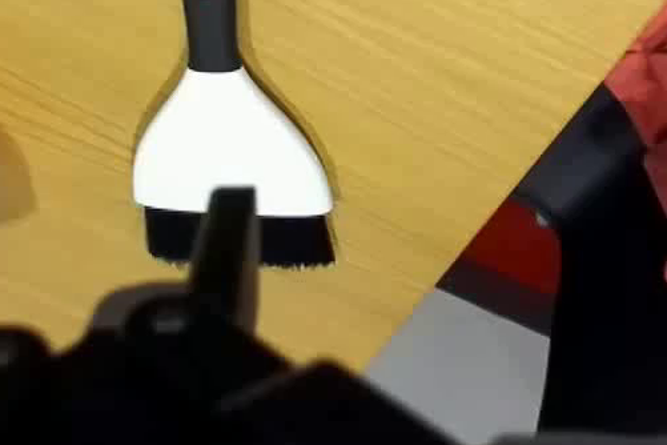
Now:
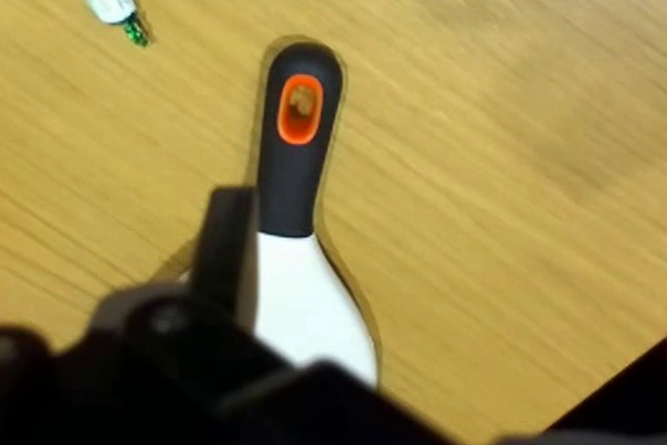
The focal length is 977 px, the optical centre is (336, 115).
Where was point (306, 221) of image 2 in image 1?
[233, 57]
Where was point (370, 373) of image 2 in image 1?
[325, 185]
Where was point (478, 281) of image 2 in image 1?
[395, 95]
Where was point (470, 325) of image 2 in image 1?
[400, 135]
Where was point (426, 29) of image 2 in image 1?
out of view
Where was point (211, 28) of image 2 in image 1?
out of view
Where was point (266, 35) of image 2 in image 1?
out of view
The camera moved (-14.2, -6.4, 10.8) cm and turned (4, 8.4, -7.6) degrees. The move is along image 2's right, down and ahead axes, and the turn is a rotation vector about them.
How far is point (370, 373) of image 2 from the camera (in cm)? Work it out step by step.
Match in image 1: (325, 185)
Lens distortion: small
Without the rotation = (325, 185) rotated by (-4, -8.4, 7.6) degrees = (166, 244)
Shift in x = 166 - 370 = -204 px
Pixels from centre = 166 - 336 = -170 px
Depth = (focal length · move right - pixels from centre · move ahead) / shift = (977 · (-14.2) - (-170) · 10.8) / (-204) = (-13873.4 - (-1836)) / (-204) = -12037.4 / (-204) = 59.0 cm
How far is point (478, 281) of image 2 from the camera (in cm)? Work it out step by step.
Match in image 1: (395, 95)
Lens distortion: small
Without the rotation = (395, 95) rotated by (-4, -8.4, 7.6) degrees = (249, 162)
Shift in x = 249 - 478 = -229 px
Pixels from centre = 249 - 336 = -87 px
Depth = (focal length · move right - pixels from centre · move ahead) / shift = (977 · (-14.2) - (-87) · 10.8) / (-229) = (-13873.4 - (-939.6)) / (-229) = -12933.8 / (-229) = 56.5 cm
